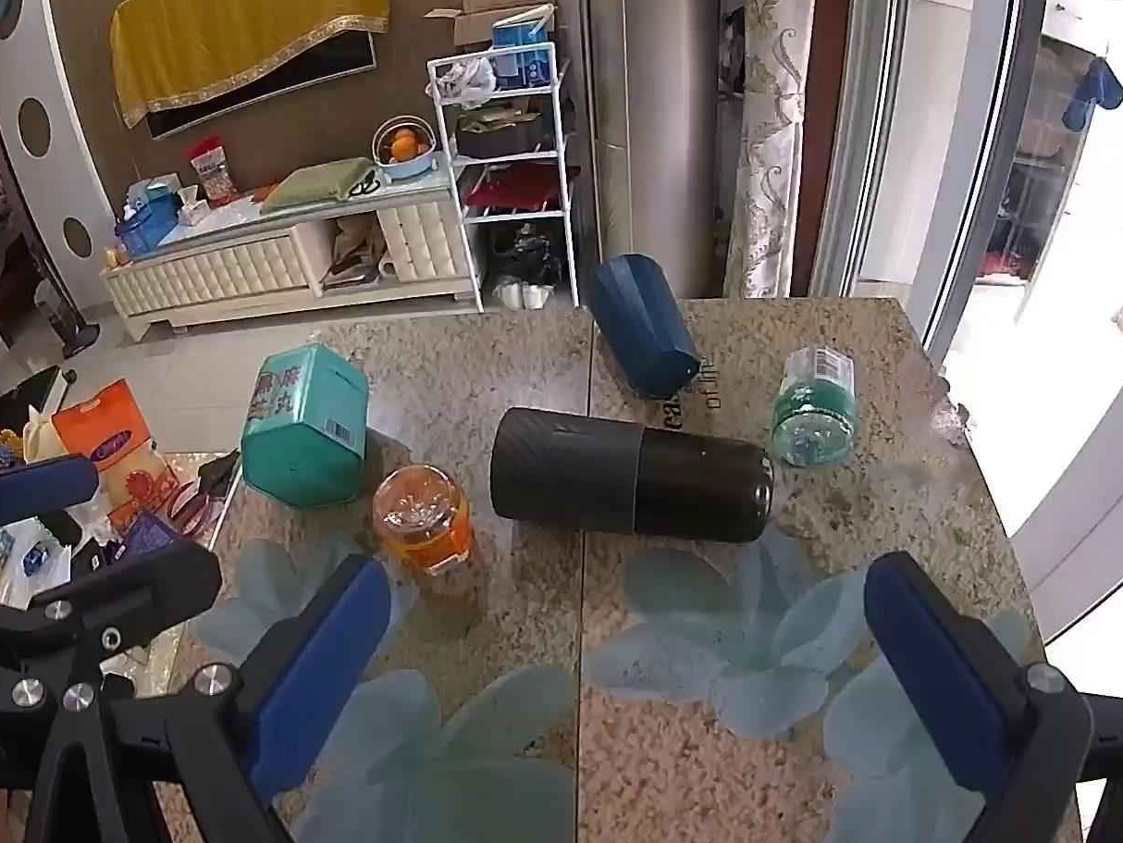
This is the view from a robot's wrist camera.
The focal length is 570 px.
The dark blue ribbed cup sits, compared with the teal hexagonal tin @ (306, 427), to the right in the photo.
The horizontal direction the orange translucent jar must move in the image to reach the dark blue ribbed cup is right.
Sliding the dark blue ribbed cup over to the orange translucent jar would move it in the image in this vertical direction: down.
